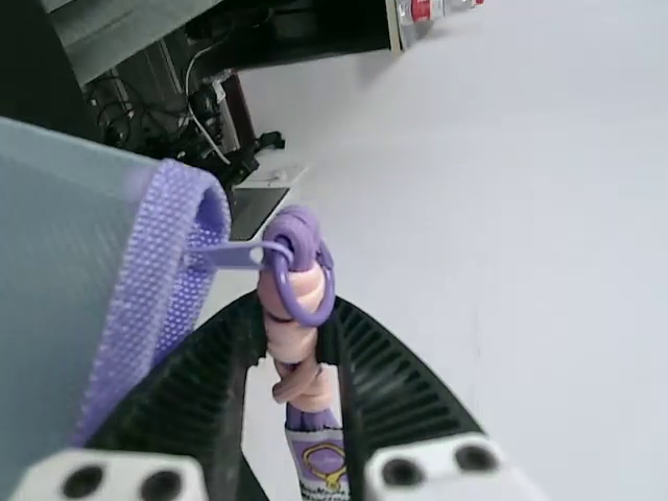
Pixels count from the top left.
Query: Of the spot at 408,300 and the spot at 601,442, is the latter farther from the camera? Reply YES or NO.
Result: NO
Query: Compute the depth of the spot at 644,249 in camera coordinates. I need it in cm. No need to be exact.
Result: Its depth is about 59 cm.
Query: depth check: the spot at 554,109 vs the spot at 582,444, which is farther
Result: The spot at 554,109 is deeper.
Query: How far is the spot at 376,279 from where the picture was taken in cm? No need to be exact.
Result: I'd say 69 cm.
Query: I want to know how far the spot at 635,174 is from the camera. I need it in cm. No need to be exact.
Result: Looks like 66 cm.
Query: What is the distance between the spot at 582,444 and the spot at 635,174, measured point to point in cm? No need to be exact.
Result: Somewhere around 38 cm.
